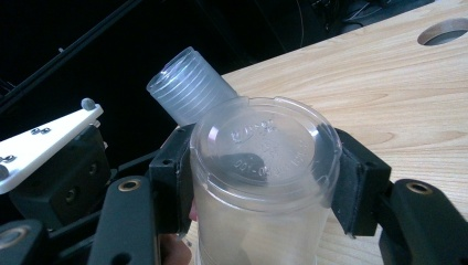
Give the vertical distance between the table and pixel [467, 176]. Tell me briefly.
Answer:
Its height is 0.0 cm.
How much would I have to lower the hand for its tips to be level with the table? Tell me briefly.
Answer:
I'd estimate 14.7 cm.
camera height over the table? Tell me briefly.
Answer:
It's 20.8 cm up.
